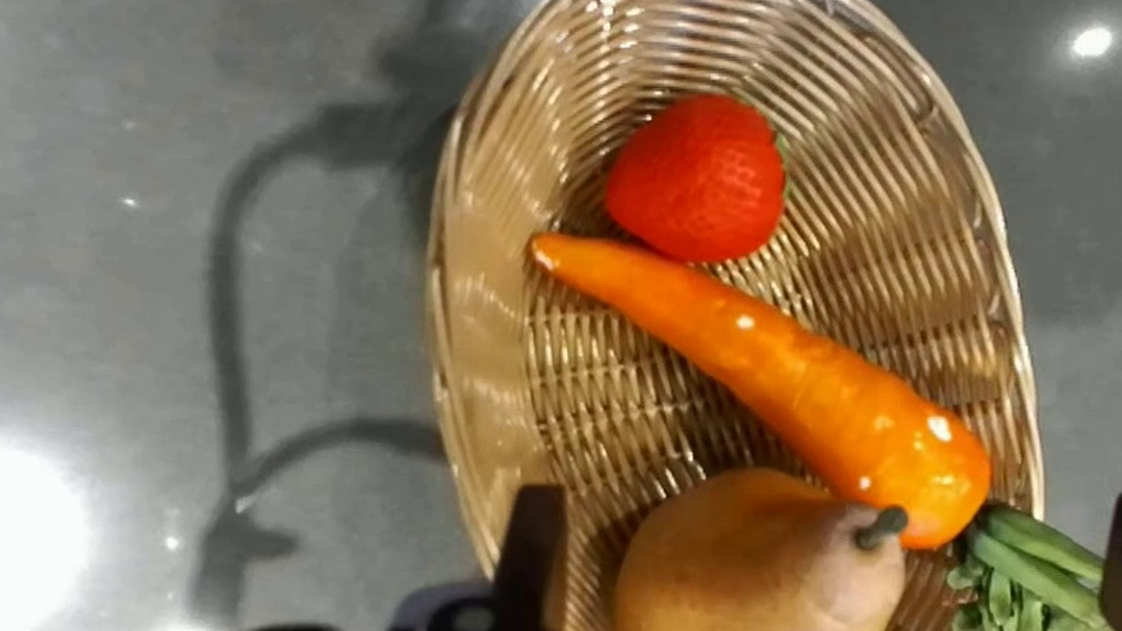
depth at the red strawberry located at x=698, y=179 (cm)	25.6
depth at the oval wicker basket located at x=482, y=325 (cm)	25.2
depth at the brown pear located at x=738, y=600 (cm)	22.7
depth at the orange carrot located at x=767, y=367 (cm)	27.0
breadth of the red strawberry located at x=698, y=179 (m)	0.046
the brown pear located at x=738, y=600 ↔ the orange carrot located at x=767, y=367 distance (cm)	7.0
